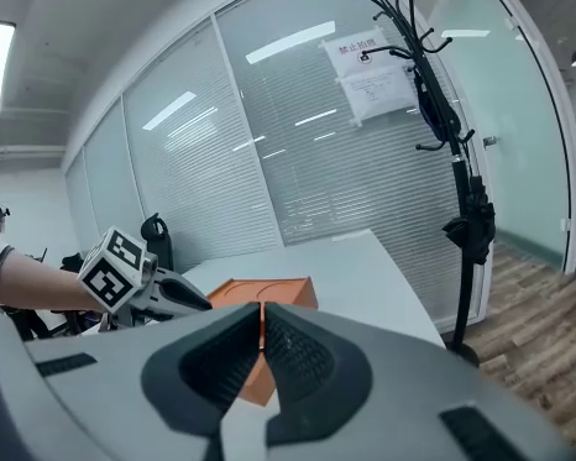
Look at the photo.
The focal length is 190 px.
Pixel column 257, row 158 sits 930mm from the camera.
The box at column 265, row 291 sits 429mm from the camera.
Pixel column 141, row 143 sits 1093mm from the camera.
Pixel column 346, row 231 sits 933mm from the camera.
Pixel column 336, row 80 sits 741mm from the camera.
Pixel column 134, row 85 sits 988mm from the camera.
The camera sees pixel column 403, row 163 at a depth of 787mm.
